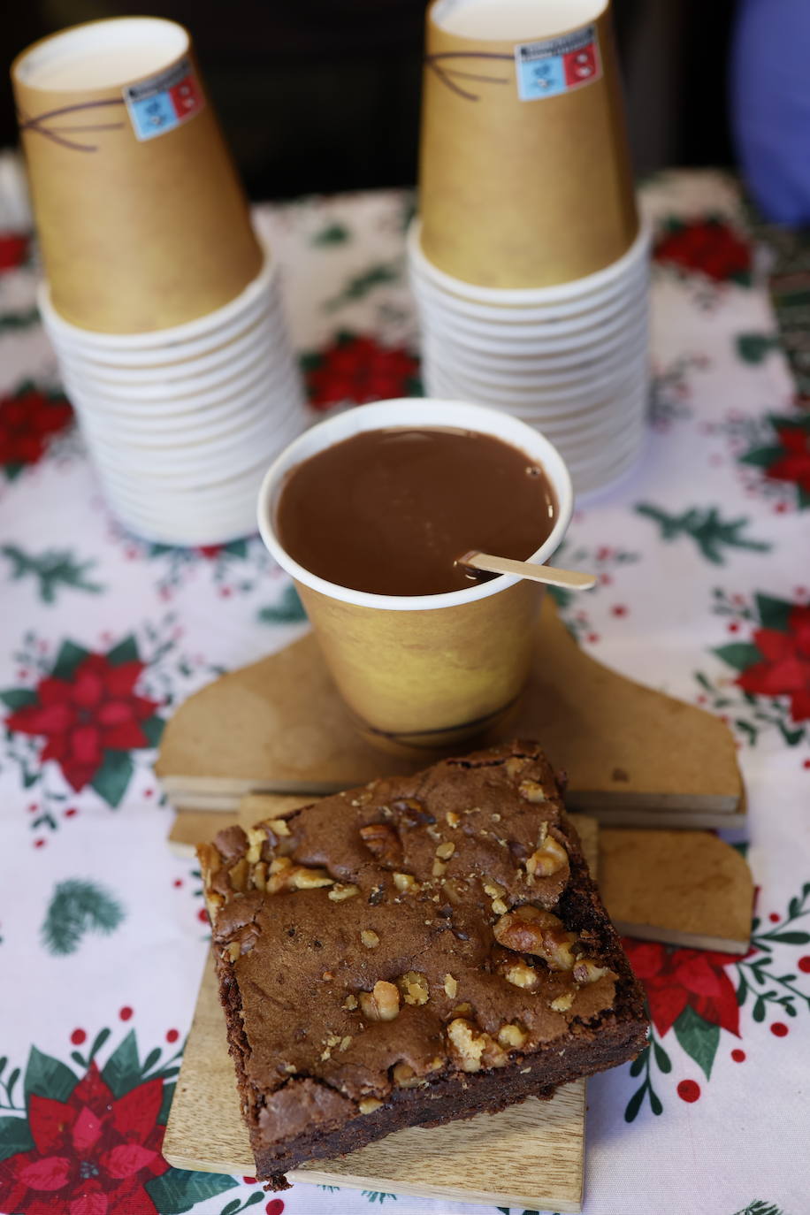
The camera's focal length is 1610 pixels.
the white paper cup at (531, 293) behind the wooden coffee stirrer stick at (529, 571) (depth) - 89 mm.
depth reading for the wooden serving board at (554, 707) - 446 mm.
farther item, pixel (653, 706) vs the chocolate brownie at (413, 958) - Pixel (653, 706).
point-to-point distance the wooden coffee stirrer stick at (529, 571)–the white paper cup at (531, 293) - 122 mm.
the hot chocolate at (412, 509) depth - 414 mm.
